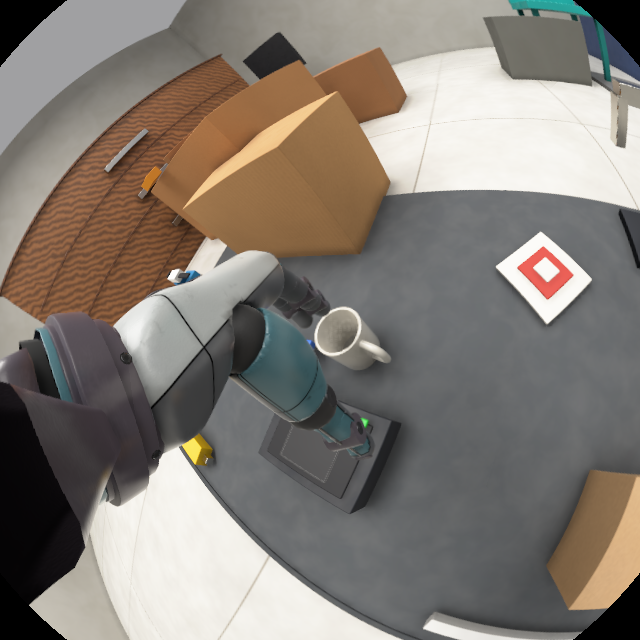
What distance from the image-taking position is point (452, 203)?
44.1 cm

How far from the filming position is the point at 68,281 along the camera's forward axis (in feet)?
2.480

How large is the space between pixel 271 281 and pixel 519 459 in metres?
0.353

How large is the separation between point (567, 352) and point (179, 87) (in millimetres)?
2098

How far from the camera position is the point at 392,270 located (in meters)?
0.455

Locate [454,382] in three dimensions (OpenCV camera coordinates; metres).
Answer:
(0.191, 0.089, 0.306)

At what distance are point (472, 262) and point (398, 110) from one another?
1.010 m

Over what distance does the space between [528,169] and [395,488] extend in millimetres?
727

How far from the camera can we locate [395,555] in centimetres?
22.2

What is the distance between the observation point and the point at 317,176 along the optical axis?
1.277 ft

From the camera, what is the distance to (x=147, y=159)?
36.77 inches

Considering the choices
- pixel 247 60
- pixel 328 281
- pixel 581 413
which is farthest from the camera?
pixel 247 60

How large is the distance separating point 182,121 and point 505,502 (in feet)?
6.561

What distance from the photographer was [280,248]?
0.643 meters

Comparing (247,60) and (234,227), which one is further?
(247,60)

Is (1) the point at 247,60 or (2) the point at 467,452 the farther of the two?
(1) the point at 247,60

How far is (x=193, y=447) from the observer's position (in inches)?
19.19

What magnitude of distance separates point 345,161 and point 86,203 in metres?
1.309

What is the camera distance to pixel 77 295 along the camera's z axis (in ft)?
2.648

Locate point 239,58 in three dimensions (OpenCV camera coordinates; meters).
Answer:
(-1.203, -3.908, 2.016)

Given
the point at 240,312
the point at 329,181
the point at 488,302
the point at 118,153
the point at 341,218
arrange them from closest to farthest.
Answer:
the point at 240,312 < the point at 488,302 < the point at 329,181 < the point at 341,218 < the point at 118,153

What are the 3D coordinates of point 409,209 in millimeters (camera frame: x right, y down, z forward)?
(206, -255, 502)

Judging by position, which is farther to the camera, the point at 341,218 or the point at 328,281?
the point at 328,281
